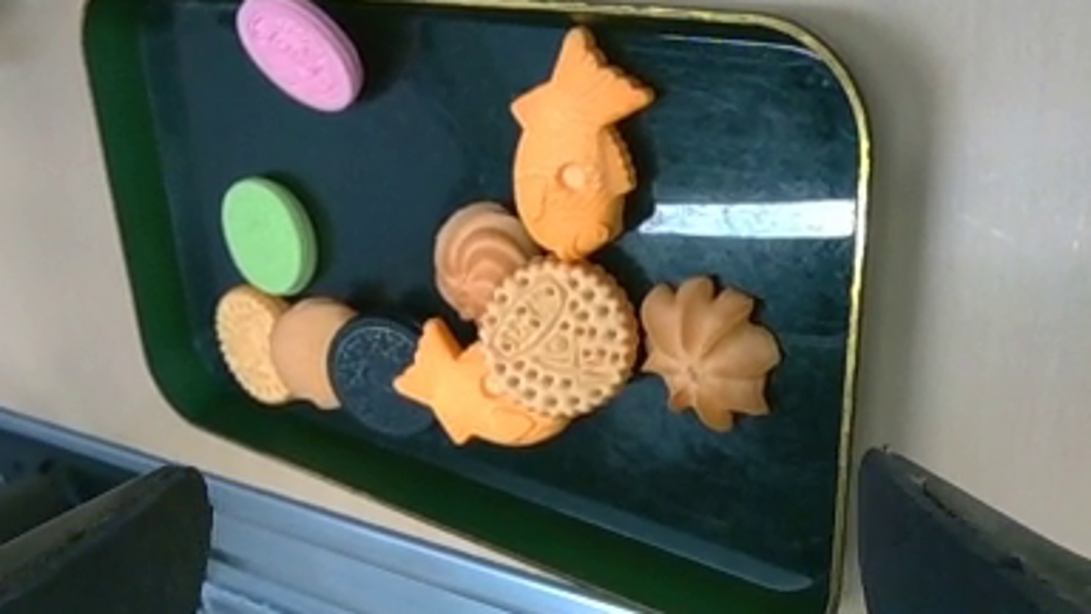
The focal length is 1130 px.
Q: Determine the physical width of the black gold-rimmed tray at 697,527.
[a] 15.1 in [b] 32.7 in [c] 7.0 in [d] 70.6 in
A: c
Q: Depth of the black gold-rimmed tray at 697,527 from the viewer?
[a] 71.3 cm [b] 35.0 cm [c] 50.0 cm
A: b
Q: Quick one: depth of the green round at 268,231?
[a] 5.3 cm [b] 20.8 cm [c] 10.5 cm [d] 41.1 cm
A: d
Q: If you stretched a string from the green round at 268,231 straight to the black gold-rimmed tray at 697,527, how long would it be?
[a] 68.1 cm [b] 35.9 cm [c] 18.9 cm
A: c
